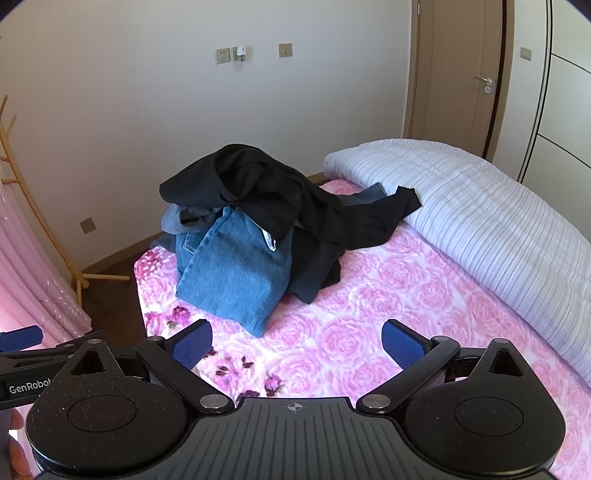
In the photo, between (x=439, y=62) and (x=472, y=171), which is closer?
(x=472, y=171)

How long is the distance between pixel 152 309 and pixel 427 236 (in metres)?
0.756

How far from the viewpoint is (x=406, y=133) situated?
2159 millimetres

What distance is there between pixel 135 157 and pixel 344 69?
1438 millimetres

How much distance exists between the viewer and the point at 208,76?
1.242 m

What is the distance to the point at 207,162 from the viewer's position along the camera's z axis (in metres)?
0.524

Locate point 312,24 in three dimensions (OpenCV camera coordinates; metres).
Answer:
(0.137, -1.394, 1.263)

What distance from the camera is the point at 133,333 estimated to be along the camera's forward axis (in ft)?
4.022

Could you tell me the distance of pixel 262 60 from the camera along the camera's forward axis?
1.312 metres

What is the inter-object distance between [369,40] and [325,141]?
85.9cm

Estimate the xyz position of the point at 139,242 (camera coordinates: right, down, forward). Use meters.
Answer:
(-0.976, -0.081, 1.627)

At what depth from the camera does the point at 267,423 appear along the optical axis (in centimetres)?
5.1

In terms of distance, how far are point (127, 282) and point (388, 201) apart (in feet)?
4.811

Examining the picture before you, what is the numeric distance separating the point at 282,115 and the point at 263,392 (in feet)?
5.271

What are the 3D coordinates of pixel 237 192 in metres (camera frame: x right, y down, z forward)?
(-0.102, -0.122, 0.531)

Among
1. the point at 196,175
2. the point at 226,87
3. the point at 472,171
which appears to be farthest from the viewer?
the point at 226,87

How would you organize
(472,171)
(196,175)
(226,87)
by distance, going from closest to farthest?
(196,175), (472,171), (226,87)

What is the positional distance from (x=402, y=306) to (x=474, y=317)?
0.616 feet

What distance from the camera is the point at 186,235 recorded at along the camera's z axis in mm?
591

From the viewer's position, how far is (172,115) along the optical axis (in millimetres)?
1283

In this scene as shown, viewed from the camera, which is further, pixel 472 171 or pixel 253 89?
pixel 253 89

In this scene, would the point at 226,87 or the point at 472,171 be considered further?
the point at 226,87

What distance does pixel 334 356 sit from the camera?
50.5 cm
